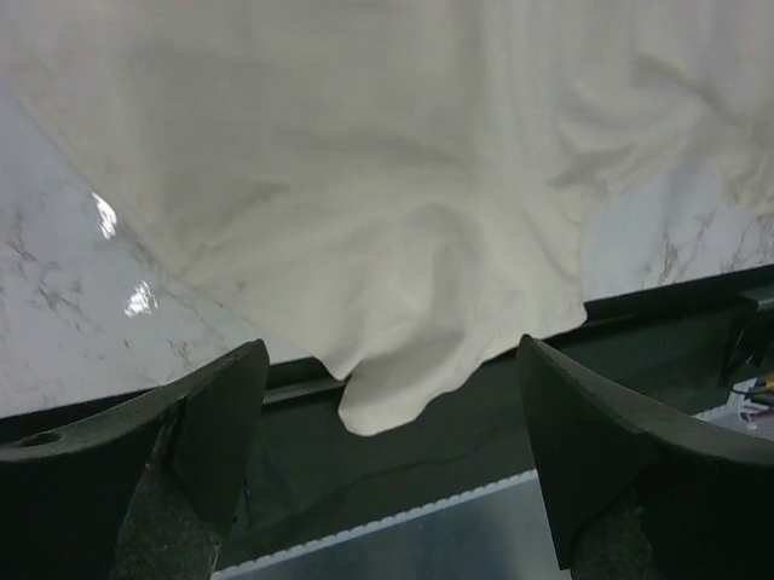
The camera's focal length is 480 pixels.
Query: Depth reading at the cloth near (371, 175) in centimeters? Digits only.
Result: 23.1
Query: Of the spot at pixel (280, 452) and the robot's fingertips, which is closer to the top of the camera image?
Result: the robot's fingertips
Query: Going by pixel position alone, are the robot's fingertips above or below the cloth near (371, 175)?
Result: below
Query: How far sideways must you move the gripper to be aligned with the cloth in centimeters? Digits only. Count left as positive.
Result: +0.9
